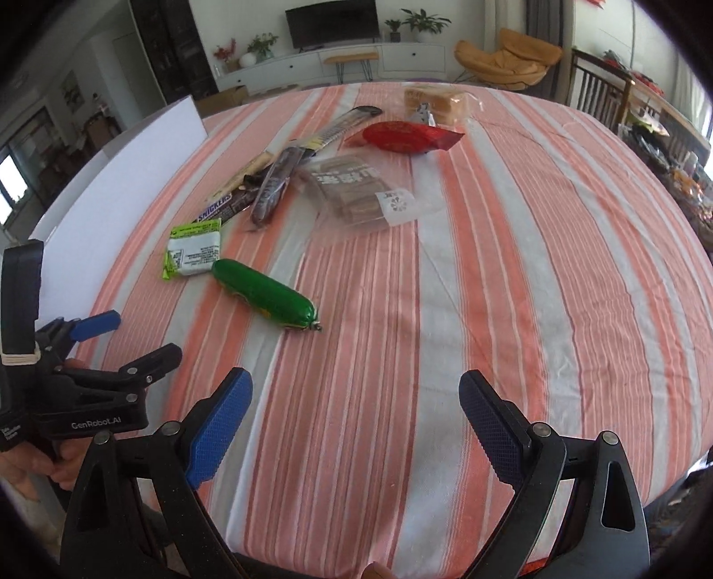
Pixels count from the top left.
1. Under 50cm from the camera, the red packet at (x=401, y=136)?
yes
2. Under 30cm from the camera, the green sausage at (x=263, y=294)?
yes
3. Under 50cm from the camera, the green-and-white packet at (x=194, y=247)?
yes
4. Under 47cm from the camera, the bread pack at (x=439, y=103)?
yes
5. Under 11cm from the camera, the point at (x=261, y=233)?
no
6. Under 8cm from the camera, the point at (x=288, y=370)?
no
